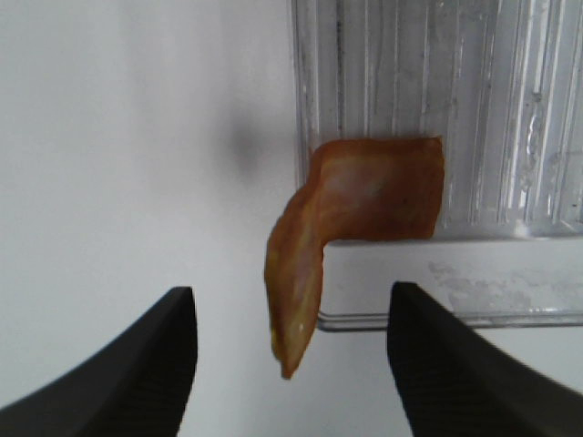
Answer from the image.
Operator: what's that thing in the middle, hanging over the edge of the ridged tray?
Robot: it's a bent, brownish-orange piece of something, but i can't tell exactly what it is.
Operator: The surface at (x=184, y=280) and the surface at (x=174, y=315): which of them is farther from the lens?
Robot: the surface at (x=184, y=280)
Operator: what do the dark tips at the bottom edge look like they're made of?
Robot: black rubber or plastic
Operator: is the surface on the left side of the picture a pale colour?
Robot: yes, it's a pale, whitish grey.
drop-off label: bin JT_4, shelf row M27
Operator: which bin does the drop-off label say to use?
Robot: the label says bin JT_4.
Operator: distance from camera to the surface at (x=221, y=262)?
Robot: 19.9 cm
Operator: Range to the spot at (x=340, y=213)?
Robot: 18.5 cm
